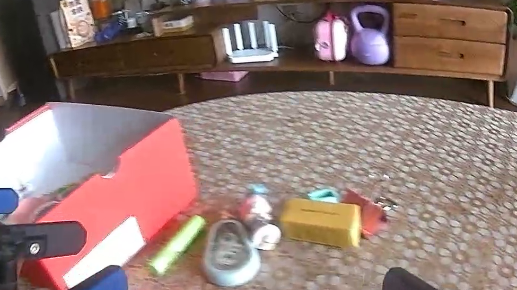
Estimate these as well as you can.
Input: Give the depth of the box seen at (98, 181) relative to the camera. Use centimeters. No need to be exact.
Output: Approximately 34 cm.
Input: Edge to edge, how wide is the yellow carton seen at (310, 221)? Use centimeters. No need to be exact.
Output: Approximately 4 cm.
Input: Length of the yellow carton seen at (310, 221)? Use centimeters. No need to be exact.
Output: Approximately 7 cm.
